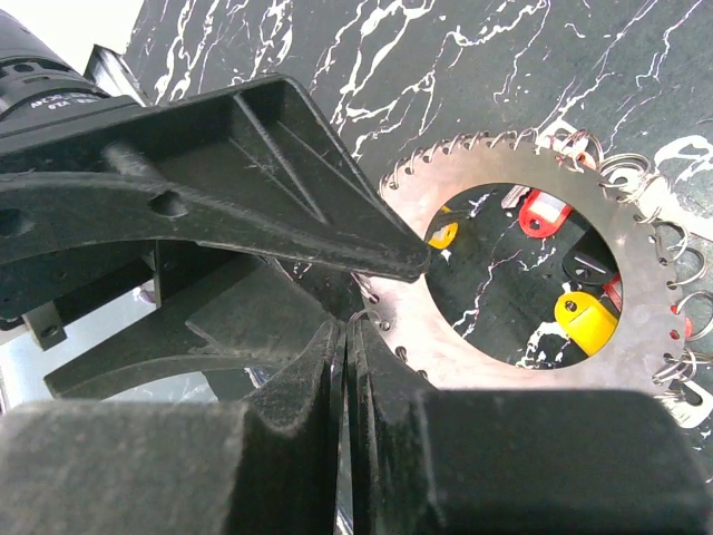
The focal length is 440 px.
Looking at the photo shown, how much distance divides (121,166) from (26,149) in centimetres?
2.0

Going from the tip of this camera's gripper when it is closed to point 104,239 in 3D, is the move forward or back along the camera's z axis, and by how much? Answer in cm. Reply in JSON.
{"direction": "back", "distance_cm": 4.0}

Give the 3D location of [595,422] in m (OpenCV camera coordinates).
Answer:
(0.018, 0.011, 0.033)

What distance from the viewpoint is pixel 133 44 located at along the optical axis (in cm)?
53.0

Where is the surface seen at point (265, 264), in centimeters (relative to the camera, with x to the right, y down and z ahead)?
(-4.3, -0.3, 20.7)

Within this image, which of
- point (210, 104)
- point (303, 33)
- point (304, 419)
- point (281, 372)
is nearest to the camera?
point (304, 419)

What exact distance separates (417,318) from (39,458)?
146mm

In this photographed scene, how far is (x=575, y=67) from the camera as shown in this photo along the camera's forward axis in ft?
0.75

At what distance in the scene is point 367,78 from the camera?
0.31 metres

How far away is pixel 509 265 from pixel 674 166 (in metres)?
0.09

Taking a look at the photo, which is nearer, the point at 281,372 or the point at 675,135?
the point at 281,372

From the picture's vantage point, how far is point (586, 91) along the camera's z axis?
224 millimetres

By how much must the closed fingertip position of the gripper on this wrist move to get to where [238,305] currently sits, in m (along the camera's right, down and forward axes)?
(-0.043, -0.002, 0.039)

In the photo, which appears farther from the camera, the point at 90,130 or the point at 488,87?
the point at 488,87

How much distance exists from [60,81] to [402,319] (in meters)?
0.15

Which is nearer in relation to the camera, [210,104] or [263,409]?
[263,409]

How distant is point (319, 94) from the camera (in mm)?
336

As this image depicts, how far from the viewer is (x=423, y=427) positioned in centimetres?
4.0

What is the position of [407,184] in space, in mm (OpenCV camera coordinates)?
(22, -39, 195)

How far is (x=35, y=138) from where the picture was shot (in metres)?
0.10

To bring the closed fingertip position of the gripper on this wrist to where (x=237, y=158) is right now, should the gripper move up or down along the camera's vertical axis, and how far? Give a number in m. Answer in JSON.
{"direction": "up", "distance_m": 0.052}

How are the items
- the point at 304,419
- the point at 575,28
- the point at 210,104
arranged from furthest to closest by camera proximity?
the point at 575,28 > the point at 210,104 > the point at 304,419

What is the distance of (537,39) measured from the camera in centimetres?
24.0

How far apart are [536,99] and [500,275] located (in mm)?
98

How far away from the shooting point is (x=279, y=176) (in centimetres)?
13.5

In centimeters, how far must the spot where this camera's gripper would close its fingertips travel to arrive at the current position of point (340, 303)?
16.1

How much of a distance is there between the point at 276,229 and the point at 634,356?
0.557 feet
